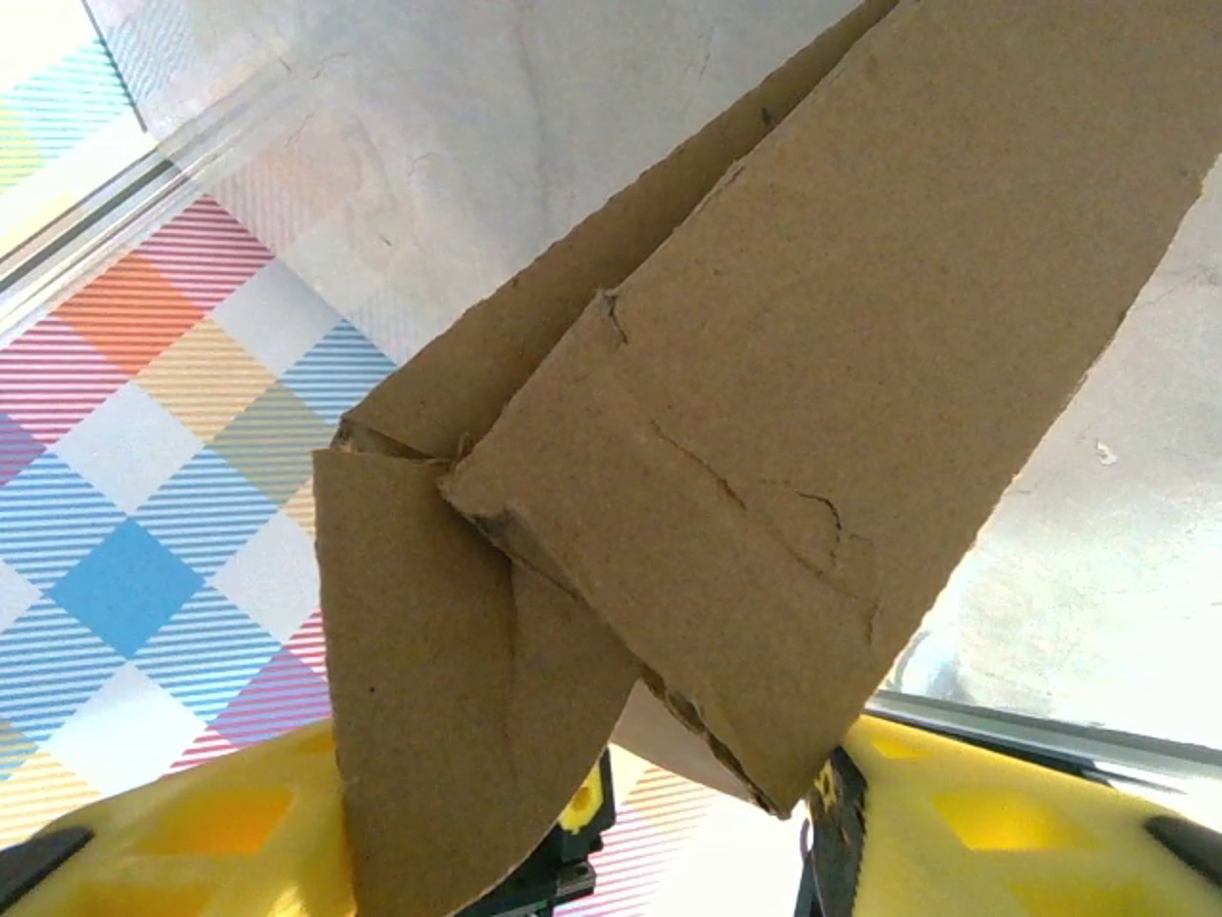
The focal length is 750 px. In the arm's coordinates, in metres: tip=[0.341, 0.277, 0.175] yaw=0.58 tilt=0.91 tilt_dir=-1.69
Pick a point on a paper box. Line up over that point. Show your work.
Paper box: pixel (736, 425)
Where the gripper would land: (1131, 68)
Offset right in the picture: about -0.008 m
Offset up in the picture: about 0.026 m (as if seen from straight overhead; perspective puts the point's pixel below the landing spot)
Picture right, in the arm's axes = (cos(yaw), sin(yaw)) = (cos(0.58), sin(0.58)) = (0.836, 0.548)
Picture up, in the arm's axes = (-sin(yaw), cos(yaw)) = (-0.548, 0.836)
Move = offset right * picture right + offset up * picture up = -0.008 * (0.836, 0.548) + 0.026 * (-0.548, 0.836) = (-0.021, 0.017) m
Target = tip + move = (0.341, 0.277) + (-0.021, 0.017) = (0.320, 0.294) m
Length of the move = sqrt((-0.021)^2 + 0.017^2) = 0.027 m
Lined up to begin with (within 0.02 m)? 0.027 >= 0.02, so no
